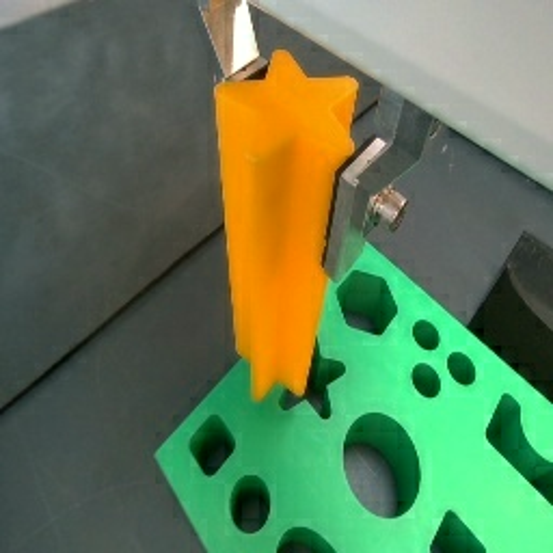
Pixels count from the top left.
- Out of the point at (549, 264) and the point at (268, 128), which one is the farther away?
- The point at (549, 264)
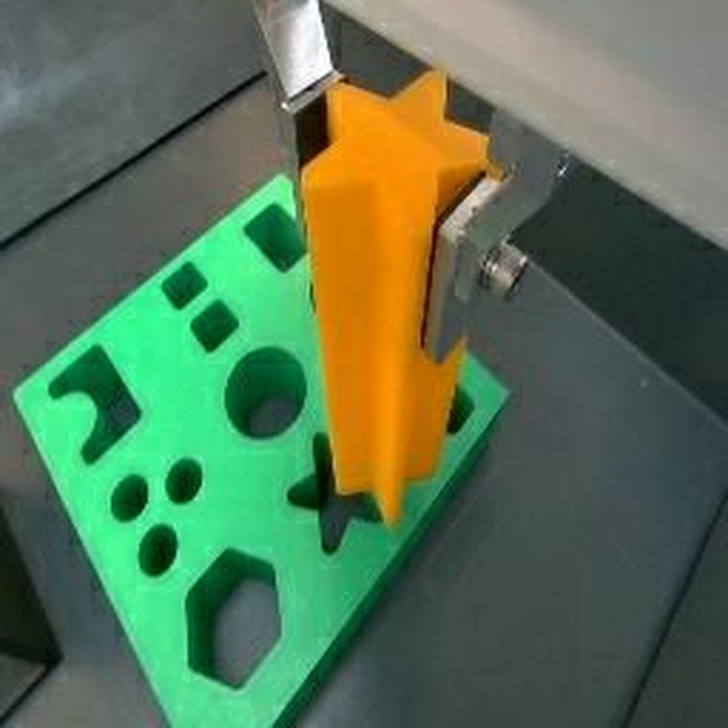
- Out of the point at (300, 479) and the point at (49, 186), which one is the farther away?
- The point at (49, 186)
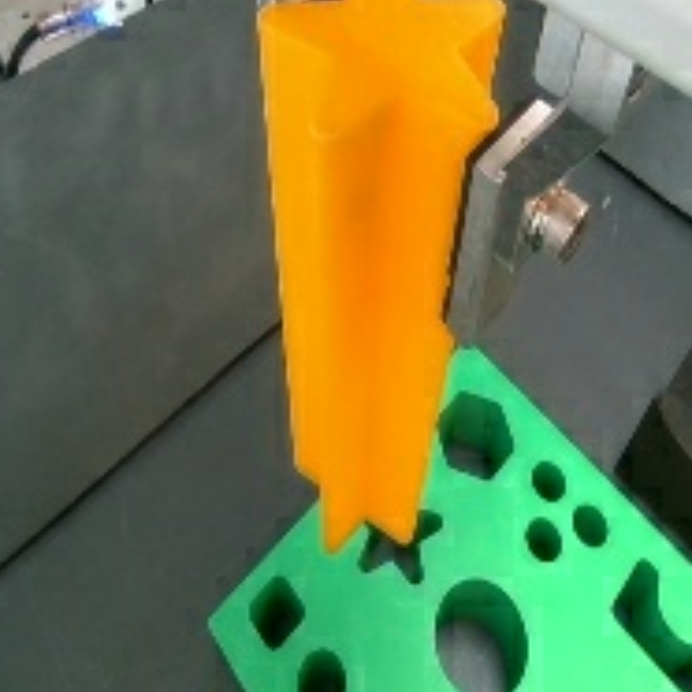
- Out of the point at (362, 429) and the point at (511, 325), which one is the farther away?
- The point at (511, 325)
